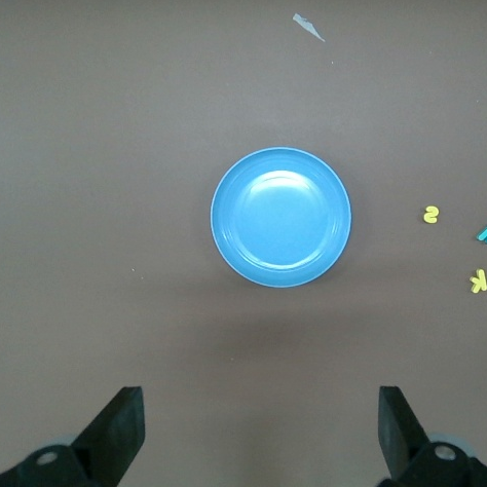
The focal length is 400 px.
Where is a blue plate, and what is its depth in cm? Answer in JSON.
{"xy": [279, 216], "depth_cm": 57.7}
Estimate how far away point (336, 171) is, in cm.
57.4
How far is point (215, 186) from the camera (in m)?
0.58
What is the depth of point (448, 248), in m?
0.59
